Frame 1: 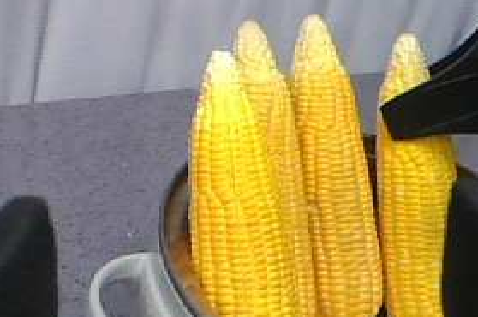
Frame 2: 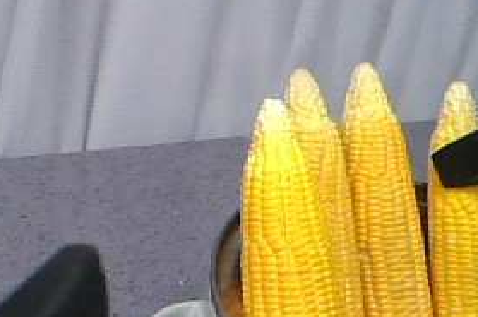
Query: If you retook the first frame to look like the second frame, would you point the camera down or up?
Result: up
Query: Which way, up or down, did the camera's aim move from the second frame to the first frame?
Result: down
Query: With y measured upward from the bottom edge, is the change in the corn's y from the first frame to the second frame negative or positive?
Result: negative
